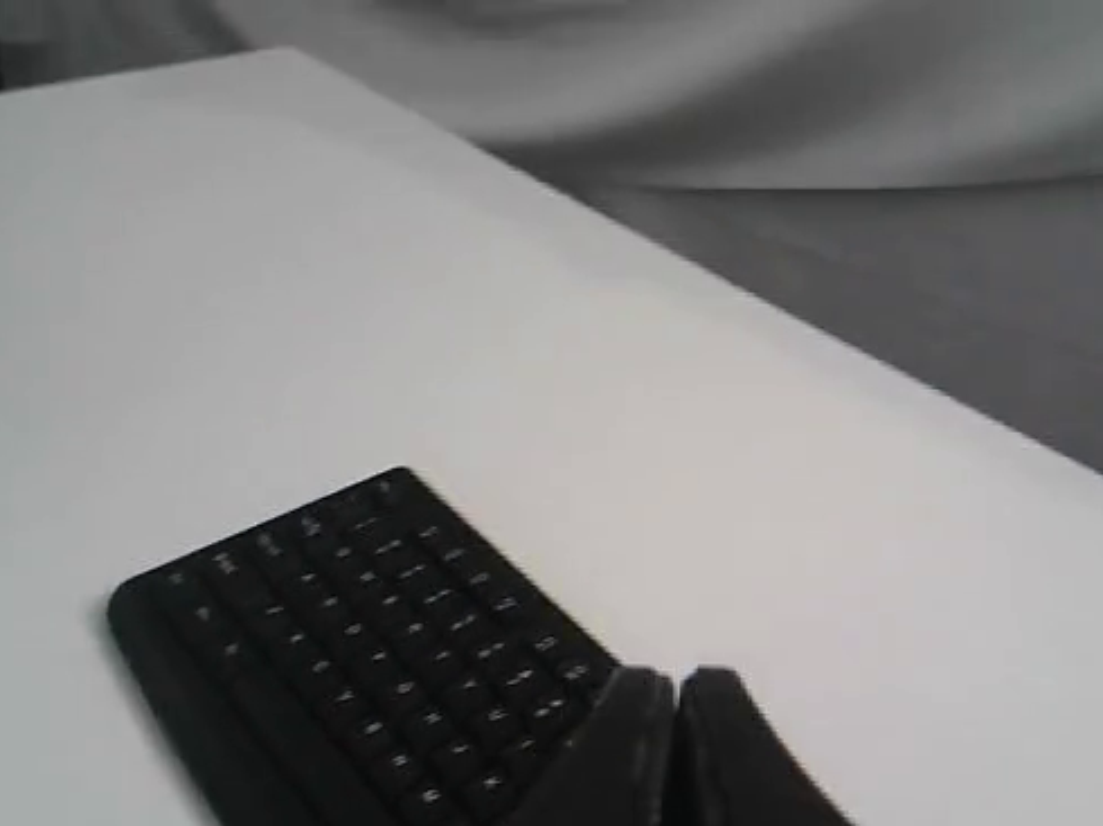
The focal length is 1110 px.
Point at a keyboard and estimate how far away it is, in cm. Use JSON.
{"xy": [363, 687], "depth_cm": 42.7}
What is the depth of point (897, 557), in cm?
55.7
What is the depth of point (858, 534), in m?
0.57
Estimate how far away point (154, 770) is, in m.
0.41
